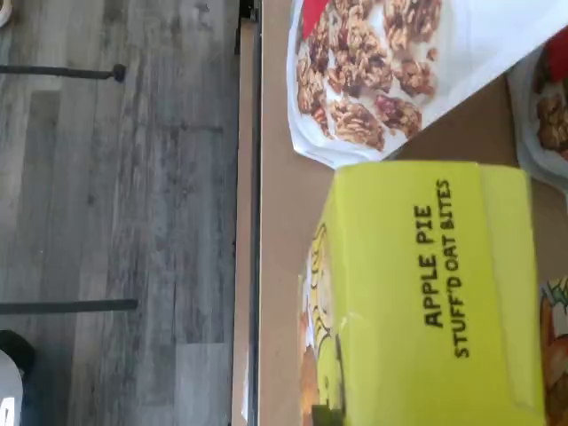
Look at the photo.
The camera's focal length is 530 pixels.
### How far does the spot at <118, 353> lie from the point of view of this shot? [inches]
36.2

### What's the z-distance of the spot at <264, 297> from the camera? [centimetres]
26.9

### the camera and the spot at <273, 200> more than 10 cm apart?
yep

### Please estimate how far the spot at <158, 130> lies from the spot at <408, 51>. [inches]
35.9

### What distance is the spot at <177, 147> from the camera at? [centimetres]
103.8

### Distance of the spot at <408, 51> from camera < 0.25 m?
yep

